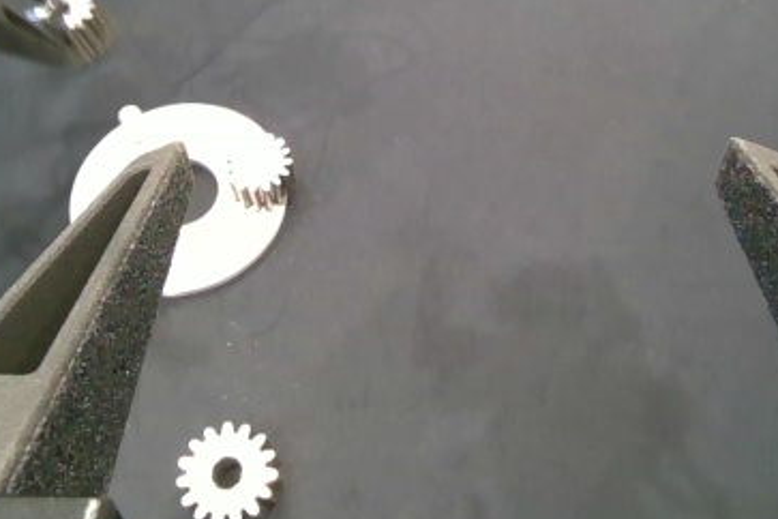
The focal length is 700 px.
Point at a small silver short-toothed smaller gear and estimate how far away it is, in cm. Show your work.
Position in the image: (232, 475)
Endpoints: (176, 480), (276, 470)
Span in the image = √((276 − 176)² + (480 − 470)²) = 100 px
Physical span ≈ 5.2 cm
Distance = focal length × physical span ÷ span in the image = 700 × 5.2 ÷ 100 = 36.4 cm
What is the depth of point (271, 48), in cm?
52.0
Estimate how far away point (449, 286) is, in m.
0.436
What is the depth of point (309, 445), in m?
0.388
